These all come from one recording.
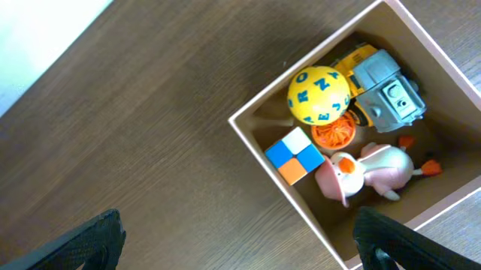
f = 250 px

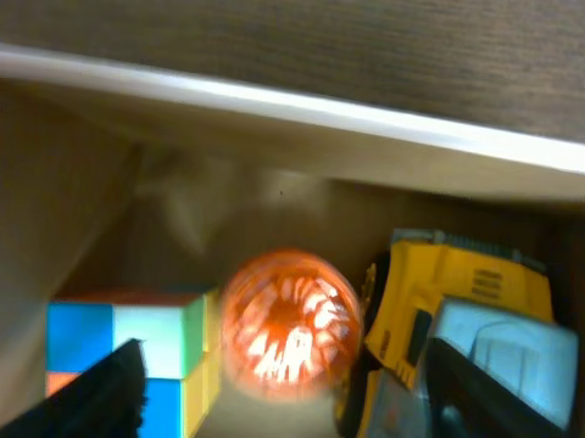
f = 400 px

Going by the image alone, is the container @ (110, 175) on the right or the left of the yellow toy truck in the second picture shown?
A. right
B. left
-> B. left
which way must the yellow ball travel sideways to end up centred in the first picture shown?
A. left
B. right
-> A. left
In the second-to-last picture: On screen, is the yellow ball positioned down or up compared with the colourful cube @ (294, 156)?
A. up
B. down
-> A. up
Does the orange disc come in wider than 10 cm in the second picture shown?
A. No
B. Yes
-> A. No
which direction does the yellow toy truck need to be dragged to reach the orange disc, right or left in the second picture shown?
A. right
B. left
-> B. left
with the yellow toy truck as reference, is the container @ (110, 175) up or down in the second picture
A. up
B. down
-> A. up
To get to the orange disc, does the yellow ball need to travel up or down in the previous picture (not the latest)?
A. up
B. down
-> B. down
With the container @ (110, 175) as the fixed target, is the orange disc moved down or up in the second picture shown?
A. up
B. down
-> A. up
